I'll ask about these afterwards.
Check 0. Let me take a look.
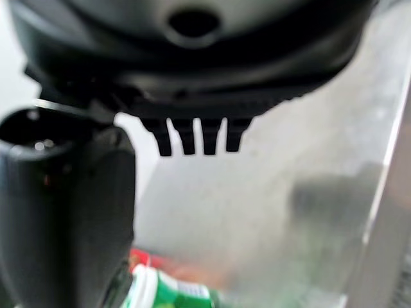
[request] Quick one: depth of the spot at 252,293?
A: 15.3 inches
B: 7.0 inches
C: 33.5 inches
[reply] B
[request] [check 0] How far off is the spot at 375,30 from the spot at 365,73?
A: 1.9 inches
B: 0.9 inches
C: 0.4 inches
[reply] A
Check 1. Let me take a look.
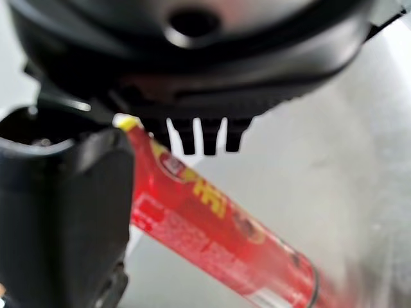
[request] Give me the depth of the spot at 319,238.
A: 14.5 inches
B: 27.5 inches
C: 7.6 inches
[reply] C
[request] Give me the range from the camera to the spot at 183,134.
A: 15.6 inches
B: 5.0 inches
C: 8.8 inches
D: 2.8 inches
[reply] B
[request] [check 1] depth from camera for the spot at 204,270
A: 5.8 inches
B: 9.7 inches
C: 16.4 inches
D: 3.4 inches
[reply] A
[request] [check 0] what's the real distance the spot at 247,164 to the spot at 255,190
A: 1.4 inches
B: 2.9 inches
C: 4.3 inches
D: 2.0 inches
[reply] D
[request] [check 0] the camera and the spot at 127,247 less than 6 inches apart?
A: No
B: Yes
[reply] B
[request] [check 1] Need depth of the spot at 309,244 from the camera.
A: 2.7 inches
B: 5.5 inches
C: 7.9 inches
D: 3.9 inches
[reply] C
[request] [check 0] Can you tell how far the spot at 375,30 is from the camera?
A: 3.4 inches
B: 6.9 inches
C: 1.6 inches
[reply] B
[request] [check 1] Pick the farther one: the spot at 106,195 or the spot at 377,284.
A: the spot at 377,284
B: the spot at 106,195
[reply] A
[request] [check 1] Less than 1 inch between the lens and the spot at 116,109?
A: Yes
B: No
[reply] B
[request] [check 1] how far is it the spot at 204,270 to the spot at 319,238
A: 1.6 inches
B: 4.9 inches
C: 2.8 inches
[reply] B
